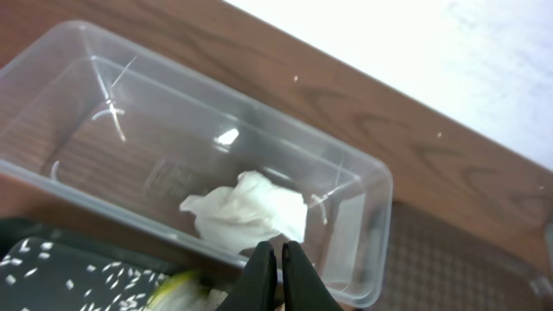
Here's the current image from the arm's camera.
the spot at [447, 93] distance from lens (centimetres): 45.2
the spot at [151, 20] distance from viewpoint (centimetres): 36.7
estimated depth of the spot at [462, 148] (centimetres): 47.6
the spot at [462, 148] / the spot at [101, 21] distance (centimetres): 57.0
the spot at [33, 19] depth estimate (centimetres): 31.5
the spot at [166, 143] z distance from camera (centimetres): 30.6
the spot at [182, 190] depth value (centimetres): 29.3
the spot at [101, 21] camera range (centimetres): 34.2
